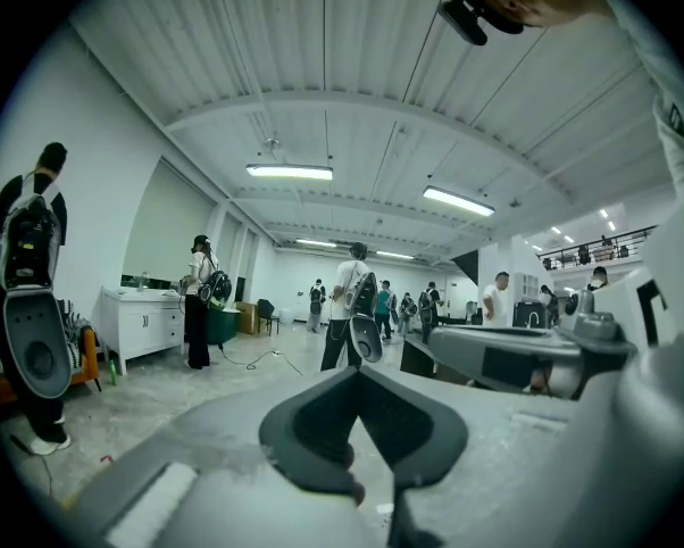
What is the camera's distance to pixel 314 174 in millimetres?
1950

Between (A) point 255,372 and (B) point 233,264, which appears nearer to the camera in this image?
(A) point 255,372

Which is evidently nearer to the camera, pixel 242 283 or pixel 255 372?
pixel 255 372

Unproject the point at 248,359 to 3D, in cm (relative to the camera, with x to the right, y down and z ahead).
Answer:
(-135.2, 120.9, 213.0)

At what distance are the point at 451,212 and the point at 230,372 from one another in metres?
4.203

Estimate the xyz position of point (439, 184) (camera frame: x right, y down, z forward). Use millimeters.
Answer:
(1391, -1317, 2114)

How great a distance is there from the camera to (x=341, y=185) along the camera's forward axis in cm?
262.8

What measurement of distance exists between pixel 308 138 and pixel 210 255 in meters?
1.761

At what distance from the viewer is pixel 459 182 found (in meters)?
1.938

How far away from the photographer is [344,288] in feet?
5.512

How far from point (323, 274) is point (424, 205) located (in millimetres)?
3192

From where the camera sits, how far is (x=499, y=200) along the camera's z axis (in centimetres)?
197.8

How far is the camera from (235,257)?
3.705 metres

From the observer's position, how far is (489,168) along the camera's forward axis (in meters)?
1.518

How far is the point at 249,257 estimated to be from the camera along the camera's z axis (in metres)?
4.443

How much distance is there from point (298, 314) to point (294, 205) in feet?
9.534

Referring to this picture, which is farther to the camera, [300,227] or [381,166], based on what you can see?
[300,227]

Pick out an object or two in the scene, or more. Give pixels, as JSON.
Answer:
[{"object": "white cabinet", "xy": [144, 323]}]
